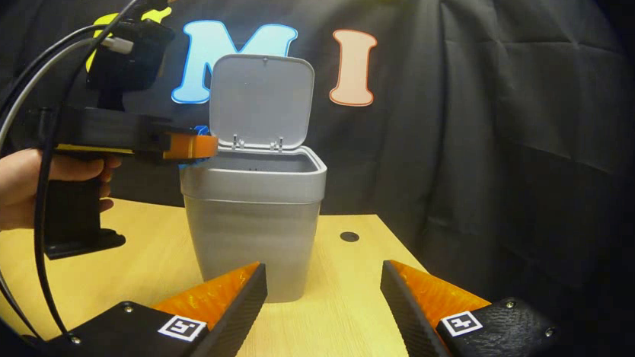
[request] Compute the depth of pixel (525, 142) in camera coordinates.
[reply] 551 mm
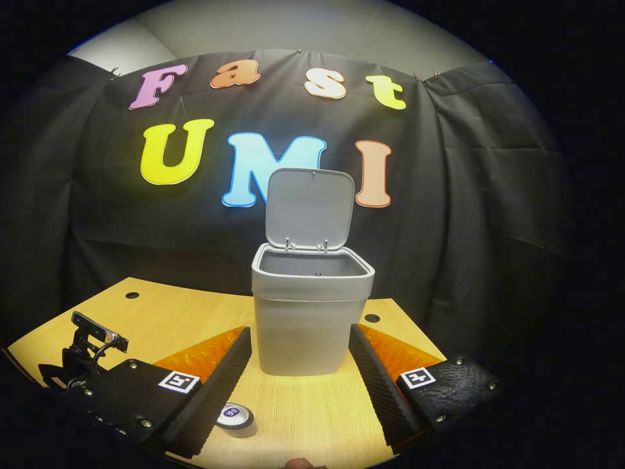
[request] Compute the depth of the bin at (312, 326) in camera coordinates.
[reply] 310 mm
